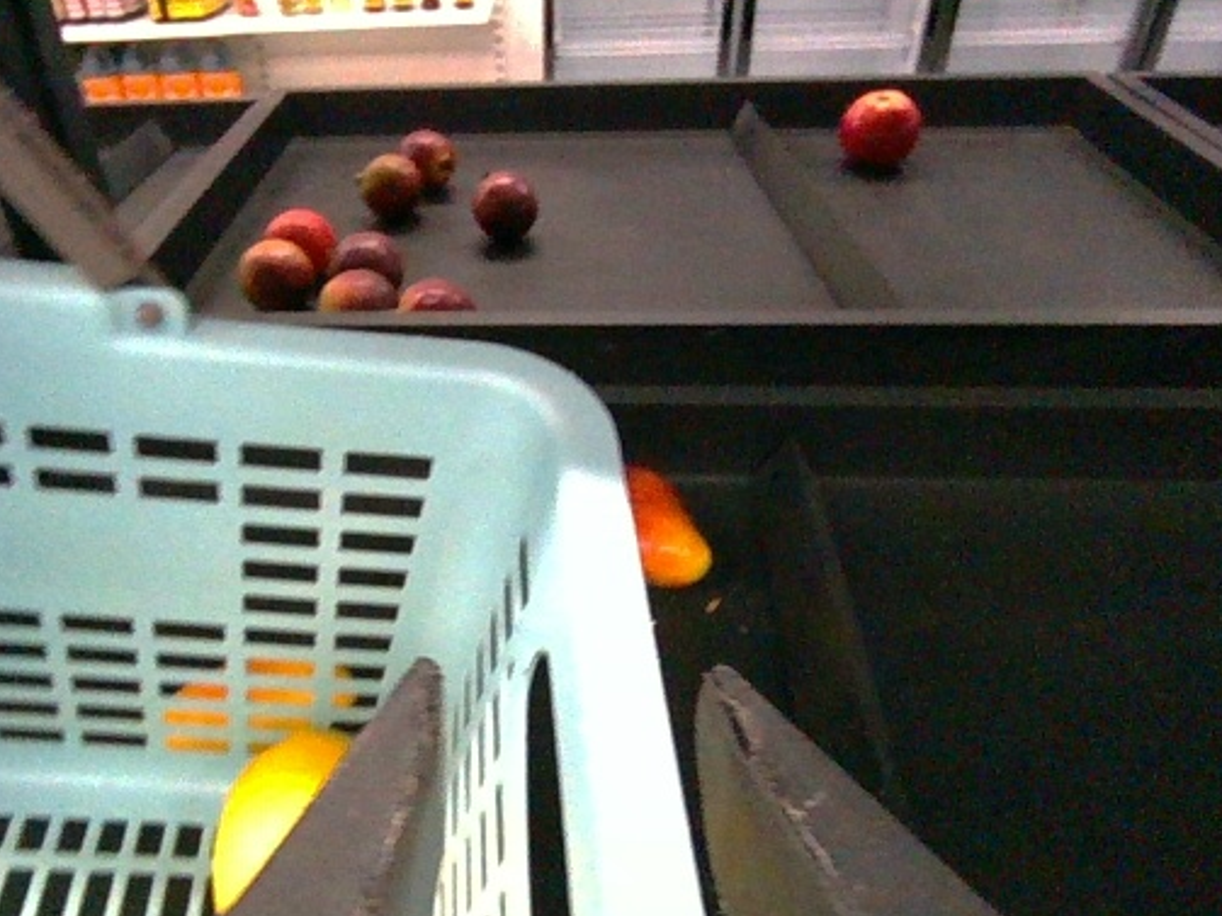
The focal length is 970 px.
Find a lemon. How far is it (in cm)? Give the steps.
Position in the image: (283, 778)
Edges: (211, 878), (317, 730)
Size in pixels = √((317 - 211)² + (878 - 730)²) = 182 px
True size ≈ 5.7 cm
Distance from the camera = focal length · true size / size in pixels = 970 · 5.7 / 182 = 30.4 cm
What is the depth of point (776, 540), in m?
0.709
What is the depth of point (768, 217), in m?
1.140
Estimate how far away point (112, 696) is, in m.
0.334
